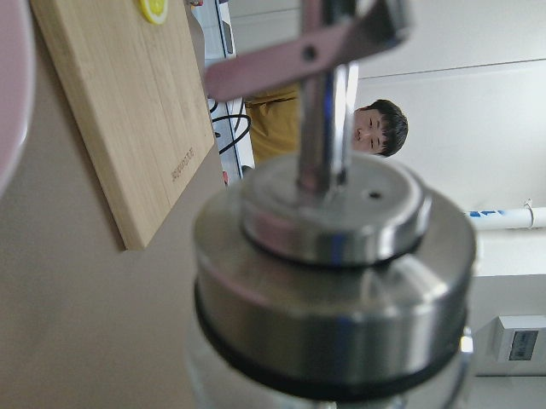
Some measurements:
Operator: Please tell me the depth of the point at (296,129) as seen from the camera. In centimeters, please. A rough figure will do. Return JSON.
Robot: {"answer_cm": 159}
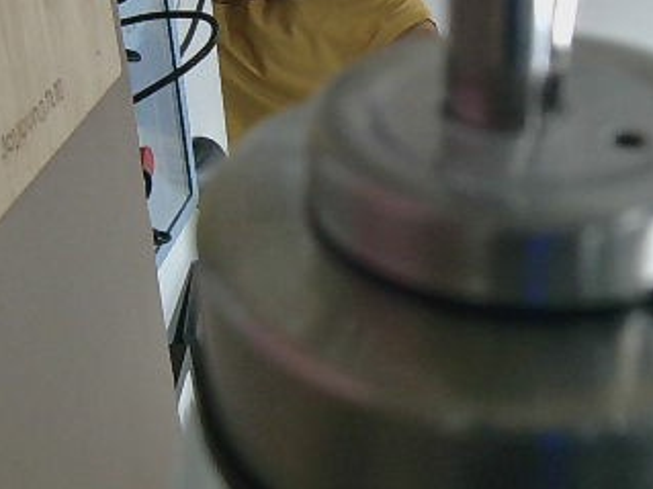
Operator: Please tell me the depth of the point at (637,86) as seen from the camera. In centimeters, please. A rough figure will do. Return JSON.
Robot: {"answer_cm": 17}
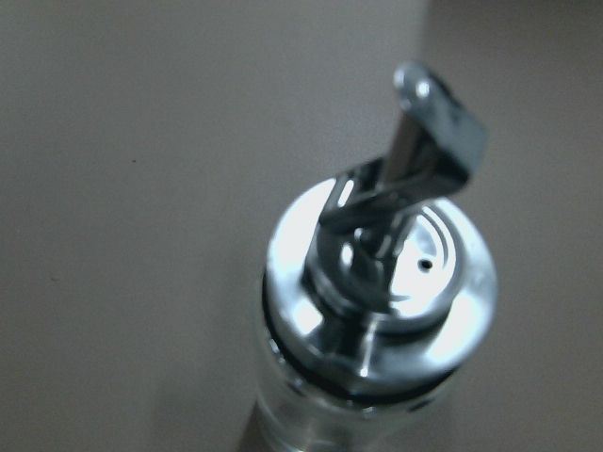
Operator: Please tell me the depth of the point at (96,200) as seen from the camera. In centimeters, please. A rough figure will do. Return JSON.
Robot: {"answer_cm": 29}
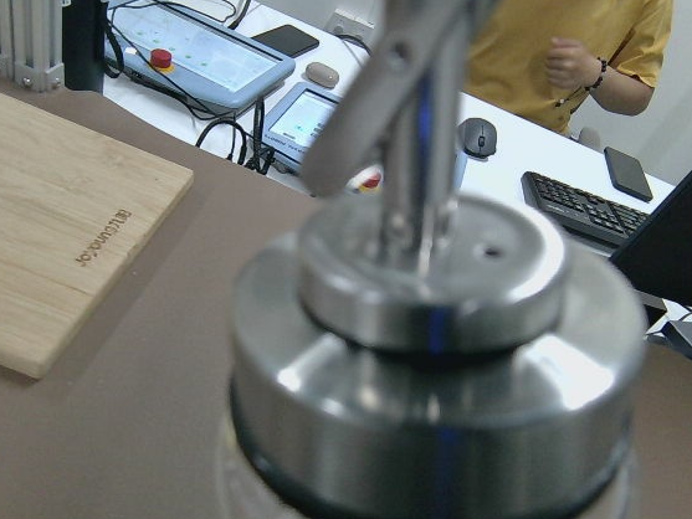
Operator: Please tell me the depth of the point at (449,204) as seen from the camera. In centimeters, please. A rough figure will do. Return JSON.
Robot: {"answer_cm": 16}
